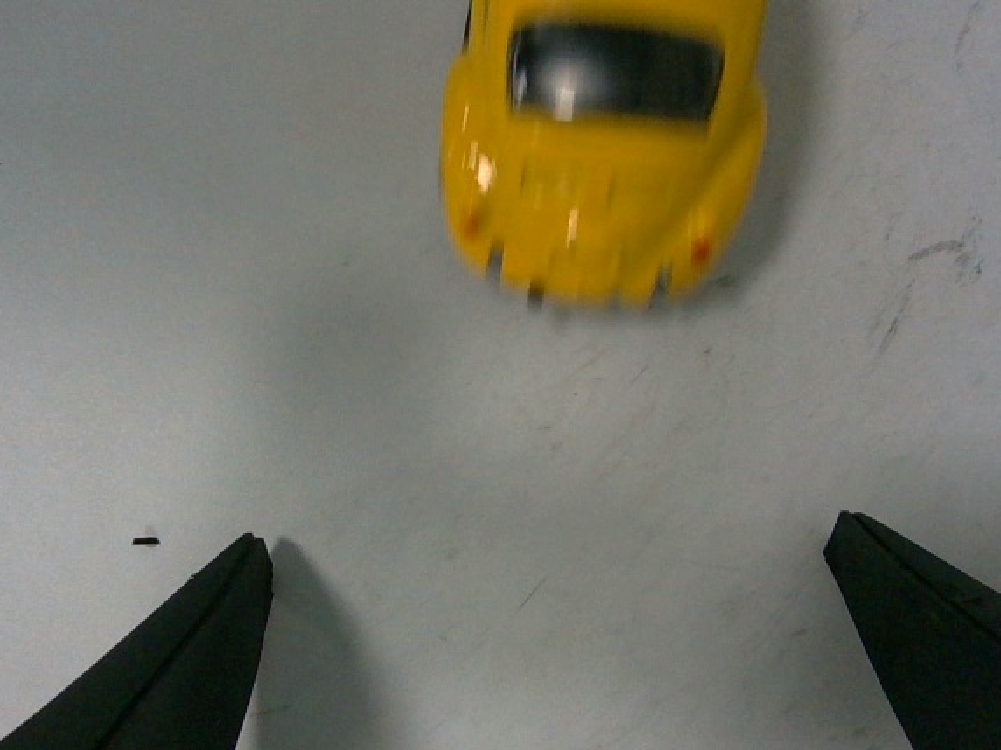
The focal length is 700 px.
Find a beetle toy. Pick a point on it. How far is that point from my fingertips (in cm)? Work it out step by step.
Where the fingertips would meet: pixel (519, 544), depth ≈ 10.0 cm
Beetle toy: pixel (608, 126), depth ≈ 8.7 cm
Ahead = object depth - fingertip depth = 8.7 - 10.0 = -1.3 cm
Right of the fingertips ≈ 1.0 cm
Down from the fingertips ≈ -5.5 cm
Total distance = √(ahead² + right² + down²) = √((-1.3)² + 1.0² + (-5.5)²) = 5.7 cm
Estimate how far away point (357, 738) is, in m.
0.099
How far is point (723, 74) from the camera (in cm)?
8.9
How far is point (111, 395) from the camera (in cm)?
10.8
